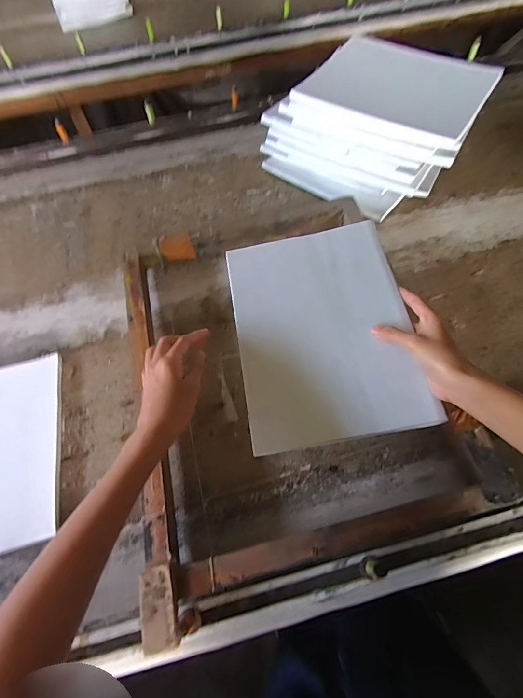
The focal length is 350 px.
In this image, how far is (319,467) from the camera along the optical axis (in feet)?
1.47

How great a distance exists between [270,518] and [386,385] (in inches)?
8.30

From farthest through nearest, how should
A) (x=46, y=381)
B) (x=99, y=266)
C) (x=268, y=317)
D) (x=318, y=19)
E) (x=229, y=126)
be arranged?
(x=318, y=19) > (x=229, y=126) > (x=99, y=266) > (x=46, y=381) > (x=268, y=317)

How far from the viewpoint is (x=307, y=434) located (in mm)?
396

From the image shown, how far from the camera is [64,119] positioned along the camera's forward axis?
3.532 ft

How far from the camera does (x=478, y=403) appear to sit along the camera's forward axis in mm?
336

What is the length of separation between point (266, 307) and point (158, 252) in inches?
9.77

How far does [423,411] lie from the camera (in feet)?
1.26

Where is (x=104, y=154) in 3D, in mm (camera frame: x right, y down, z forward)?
(-352, -435, 790)

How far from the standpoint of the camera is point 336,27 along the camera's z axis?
1.03 metres

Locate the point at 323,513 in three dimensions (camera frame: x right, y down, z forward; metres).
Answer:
(0.075, 0.197, 0.423)

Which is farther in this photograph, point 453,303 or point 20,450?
point 453,303

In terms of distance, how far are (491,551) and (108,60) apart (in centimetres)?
134.7

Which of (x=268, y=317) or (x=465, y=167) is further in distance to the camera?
(x=465, y=167)

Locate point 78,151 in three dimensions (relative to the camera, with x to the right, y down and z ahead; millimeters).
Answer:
(-404, -436, 778)

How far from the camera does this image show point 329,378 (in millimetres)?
408

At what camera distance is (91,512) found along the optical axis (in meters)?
0.28

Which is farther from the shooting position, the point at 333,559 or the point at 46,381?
the point at 46,381

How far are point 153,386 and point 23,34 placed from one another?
4.883ft

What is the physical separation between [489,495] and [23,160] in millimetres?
1022

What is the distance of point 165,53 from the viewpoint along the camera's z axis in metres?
0.98

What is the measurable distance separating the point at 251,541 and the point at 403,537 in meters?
0.17

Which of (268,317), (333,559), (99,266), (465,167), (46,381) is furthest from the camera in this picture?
(465,167)
